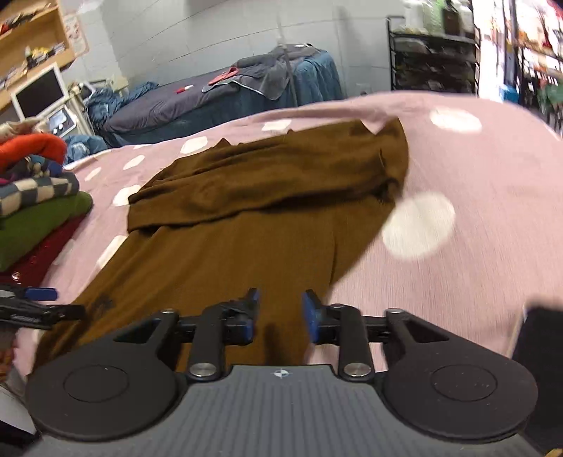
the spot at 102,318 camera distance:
25 centimetres
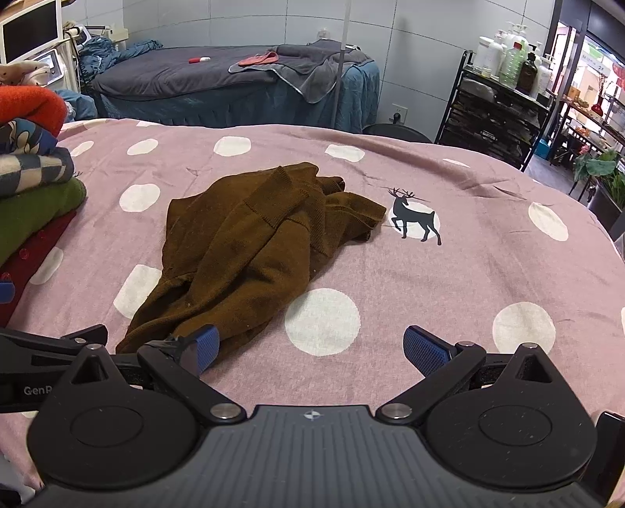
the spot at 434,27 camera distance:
93 centimetres
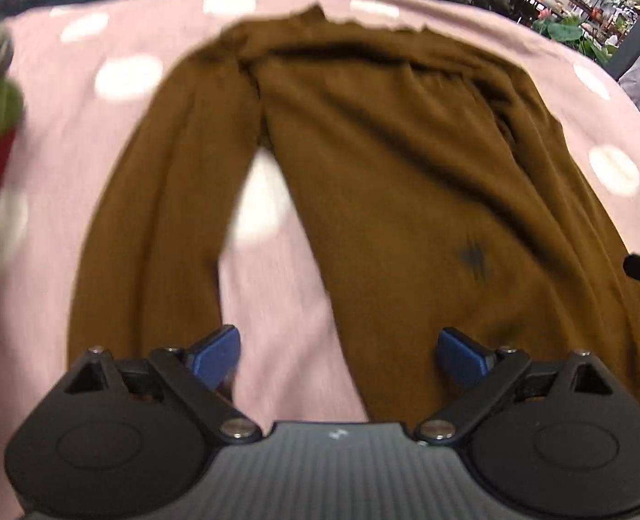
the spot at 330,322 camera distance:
18 centimetres
